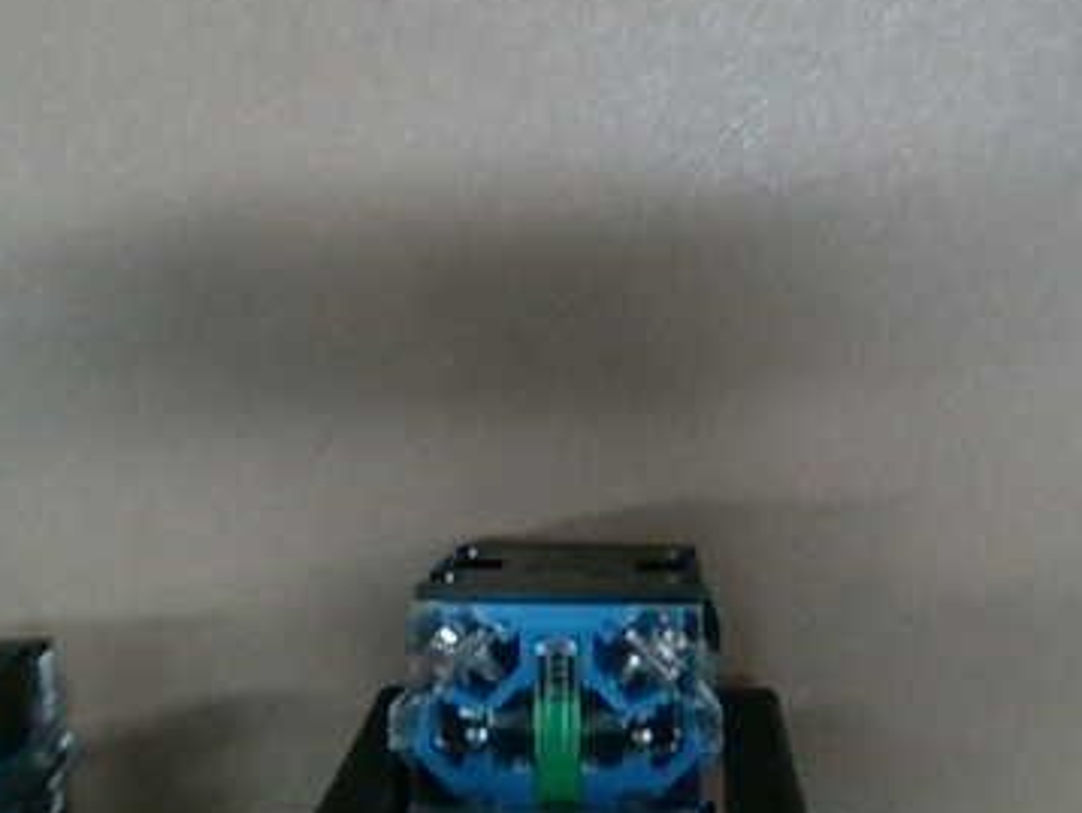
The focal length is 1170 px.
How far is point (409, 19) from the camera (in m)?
0.151
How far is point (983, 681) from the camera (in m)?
0.163
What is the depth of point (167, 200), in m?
0.155
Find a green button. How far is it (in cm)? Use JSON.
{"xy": [554, 726], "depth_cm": 13.1}
